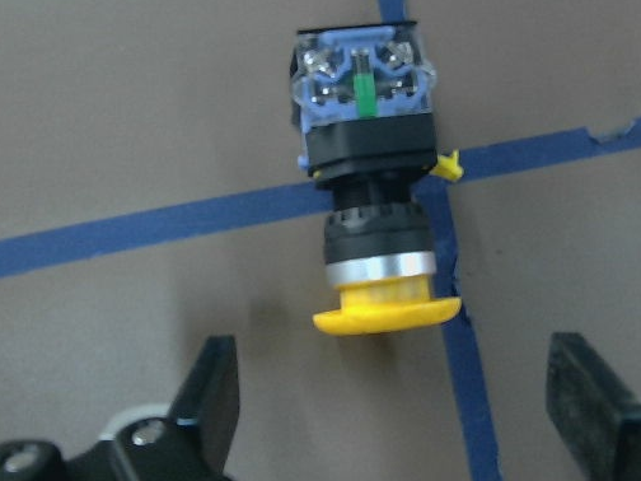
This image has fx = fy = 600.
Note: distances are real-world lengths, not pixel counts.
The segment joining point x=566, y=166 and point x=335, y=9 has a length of 8.6 centimetres.
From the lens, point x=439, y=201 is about 17.7 centimetres away.
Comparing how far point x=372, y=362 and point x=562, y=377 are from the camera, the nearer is point x=562, y=377.
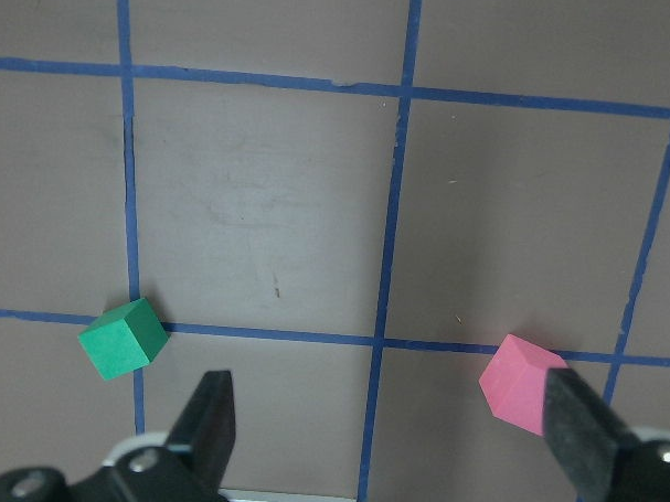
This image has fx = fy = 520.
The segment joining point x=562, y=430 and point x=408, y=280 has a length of 36.0 centimetres.
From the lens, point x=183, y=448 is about 11.0 centimetres away.
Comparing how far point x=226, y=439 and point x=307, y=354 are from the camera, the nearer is point x=226, y=439.
